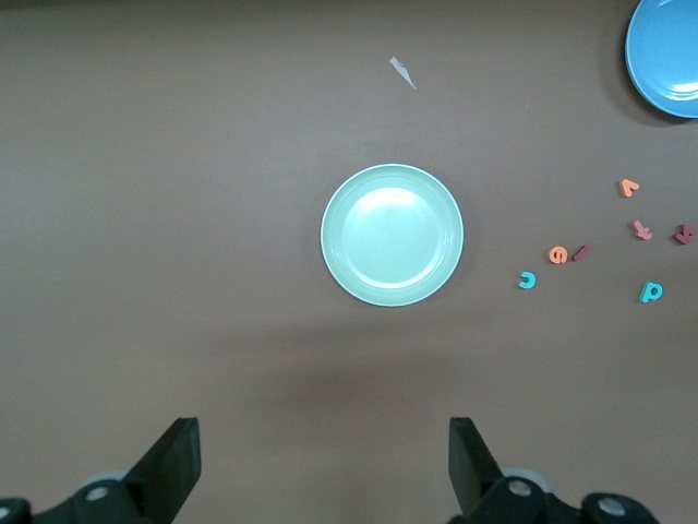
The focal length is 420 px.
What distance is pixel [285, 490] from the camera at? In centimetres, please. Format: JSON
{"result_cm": 64.6}
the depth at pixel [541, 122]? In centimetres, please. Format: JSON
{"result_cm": 59.6}
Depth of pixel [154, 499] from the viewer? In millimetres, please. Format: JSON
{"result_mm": 117}
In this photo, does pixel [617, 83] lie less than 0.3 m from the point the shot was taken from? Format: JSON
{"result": false}
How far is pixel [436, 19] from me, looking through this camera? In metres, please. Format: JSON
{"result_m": 0.582}
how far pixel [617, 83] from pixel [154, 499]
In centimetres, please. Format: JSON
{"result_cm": 71.8}
